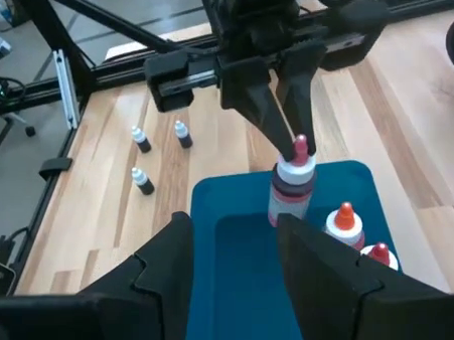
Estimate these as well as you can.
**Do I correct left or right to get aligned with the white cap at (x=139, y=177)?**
Left

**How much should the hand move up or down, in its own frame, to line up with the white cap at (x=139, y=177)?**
4.5 inches down

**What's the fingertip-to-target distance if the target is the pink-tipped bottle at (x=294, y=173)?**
5.4 inches

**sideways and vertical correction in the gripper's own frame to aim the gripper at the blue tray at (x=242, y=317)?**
1.1 inches right / 8.1 inches down

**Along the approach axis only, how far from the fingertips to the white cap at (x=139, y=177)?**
12.6 inches

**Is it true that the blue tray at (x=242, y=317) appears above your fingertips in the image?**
No

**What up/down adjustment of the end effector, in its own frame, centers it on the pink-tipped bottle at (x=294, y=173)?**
1.2 inches down

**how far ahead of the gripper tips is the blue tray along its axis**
6.4 inches

